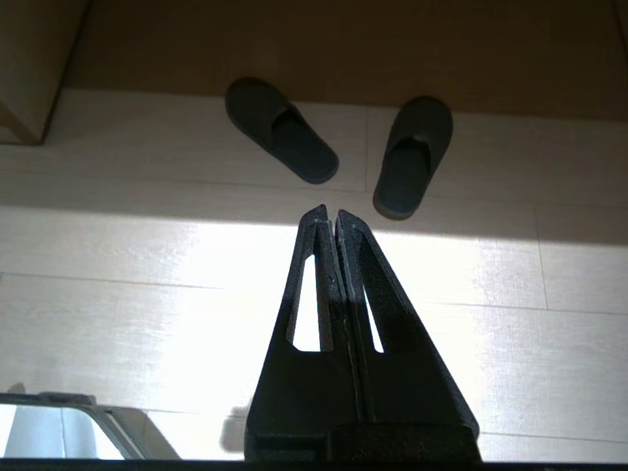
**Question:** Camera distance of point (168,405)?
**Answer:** About 63.7 centimetres.

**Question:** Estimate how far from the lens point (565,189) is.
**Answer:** About 80.0 centimetres.

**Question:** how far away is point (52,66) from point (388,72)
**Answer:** About 66.4 centimetres.

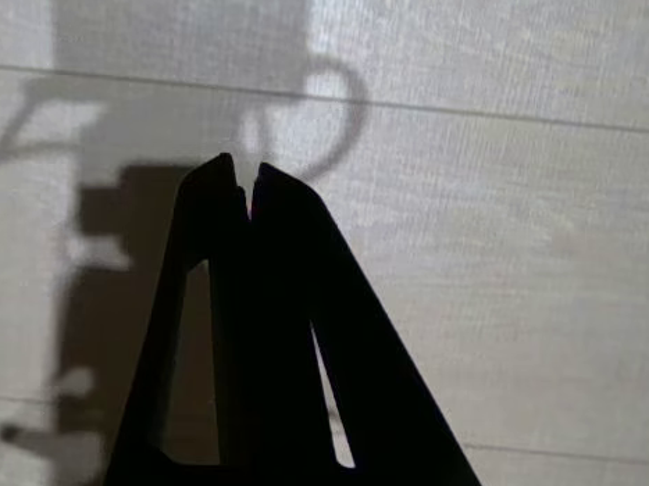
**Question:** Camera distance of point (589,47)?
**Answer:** About 49.6 centimetres.

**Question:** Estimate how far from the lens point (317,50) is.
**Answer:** About 47.8 centimetres.

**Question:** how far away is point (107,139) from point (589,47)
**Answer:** About 26.0 centimetres.

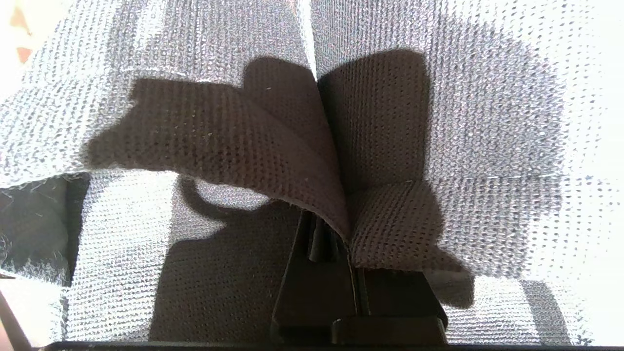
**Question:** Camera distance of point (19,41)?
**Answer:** About 42.0 centimetres.

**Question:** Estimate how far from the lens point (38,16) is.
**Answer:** About 40.8 centimetres.

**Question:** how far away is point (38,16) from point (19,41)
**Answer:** About 4.6 centimetres.

